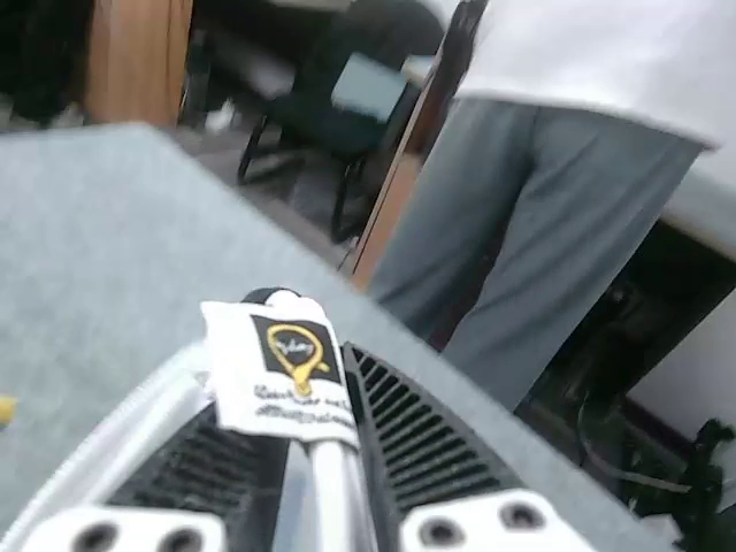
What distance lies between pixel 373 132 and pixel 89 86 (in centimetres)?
105.0

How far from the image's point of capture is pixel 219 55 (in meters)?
2.341

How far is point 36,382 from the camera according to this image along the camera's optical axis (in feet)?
1.255

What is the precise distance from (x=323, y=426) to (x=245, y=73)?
246.8 centimetres

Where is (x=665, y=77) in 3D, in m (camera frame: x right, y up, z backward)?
(0.382, 0.243, -0.659)

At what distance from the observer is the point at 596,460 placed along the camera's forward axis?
57.95 inches

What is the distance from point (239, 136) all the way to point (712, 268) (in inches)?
67.40

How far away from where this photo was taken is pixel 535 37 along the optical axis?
27.78 inches

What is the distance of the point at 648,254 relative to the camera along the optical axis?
55.43 inches

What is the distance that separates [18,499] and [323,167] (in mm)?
1915

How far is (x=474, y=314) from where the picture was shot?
96.4 cm

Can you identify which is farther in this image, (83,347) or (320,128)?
(320,128)

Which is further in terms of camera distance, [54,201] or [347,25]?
[347,25]

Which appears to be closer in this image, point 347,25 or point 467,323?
point 467,323

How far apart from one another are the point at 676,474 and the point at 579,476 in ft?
4.225

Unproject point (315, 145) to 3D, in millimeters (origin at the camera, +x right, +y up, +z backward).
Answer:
(-149, 397, -1663)

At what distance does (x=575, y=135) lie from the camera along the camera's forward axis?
0.737 meters

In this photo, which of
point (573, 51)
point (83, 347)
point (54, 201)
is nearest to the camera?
point (83, 347)

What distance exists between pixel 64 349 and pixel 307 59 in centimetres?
171.0

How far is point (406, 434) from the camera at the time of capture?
0.323ft

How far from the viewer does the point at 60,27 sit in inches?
66.95

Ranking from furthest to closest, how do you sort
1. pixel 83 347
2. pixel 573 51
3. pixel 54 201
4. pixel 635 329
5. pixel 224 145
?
pixel 224 145
pixel 635 329
pixel 573 51
pixel 54 201
pixel 83 347

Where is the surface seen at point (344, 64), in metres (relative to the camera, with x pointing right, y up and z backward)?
(-0.063, 0.722, -1.842)
